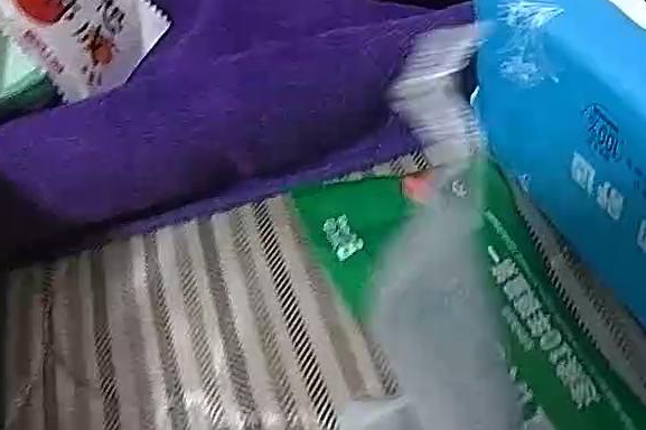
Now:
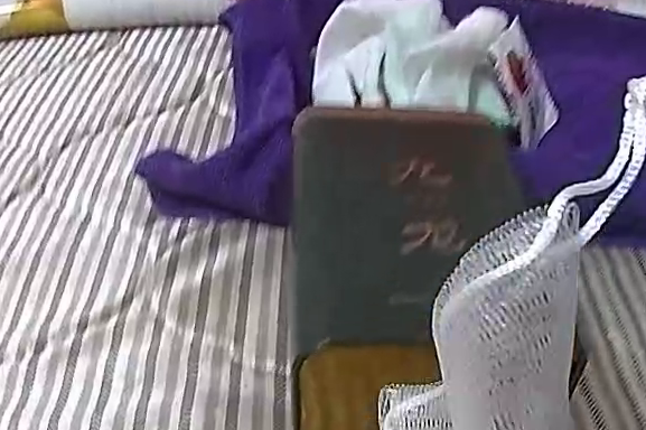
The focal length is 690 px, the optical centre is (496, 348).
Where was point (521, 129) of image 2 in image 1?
[62, 74]
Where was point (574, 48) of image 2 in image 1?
out of view
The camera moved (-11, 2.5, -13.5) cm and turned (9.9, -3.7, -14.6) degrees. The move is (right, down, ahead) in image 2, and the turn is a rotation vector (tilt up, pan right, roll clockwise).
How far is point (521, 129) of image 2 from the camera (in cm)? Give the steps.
In image 1: (62, 74)
Lens distortion: too large to triangulate
Depth by eye ≈ 31.9 cm
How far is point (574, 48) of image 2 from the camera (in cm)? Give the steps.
In image 1: out of view, so can't triangulate
Depth by eye ≈ 43.5 cm
